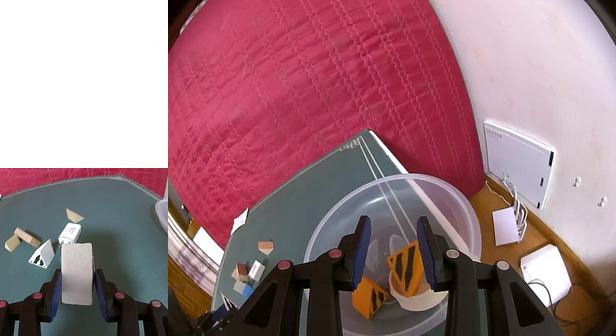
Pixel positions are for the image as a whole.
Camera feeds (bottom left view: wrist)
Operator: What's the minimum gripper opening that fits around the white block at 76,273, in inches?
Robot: 1.2 inches.
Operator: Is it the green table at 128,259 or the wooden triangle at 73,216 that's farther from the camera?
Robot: The wooden triangle.
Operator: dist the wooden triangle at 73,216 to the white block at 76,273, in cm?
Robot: 17.6 centimetres.
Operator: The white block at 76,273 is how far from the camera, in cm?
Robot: 11.0 centimetres.
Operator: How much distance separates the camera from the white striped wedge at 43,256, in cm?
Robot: 17.4 centimetres.
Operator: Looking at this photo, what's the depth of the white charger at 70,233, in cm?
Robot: 22.0 centimetres.
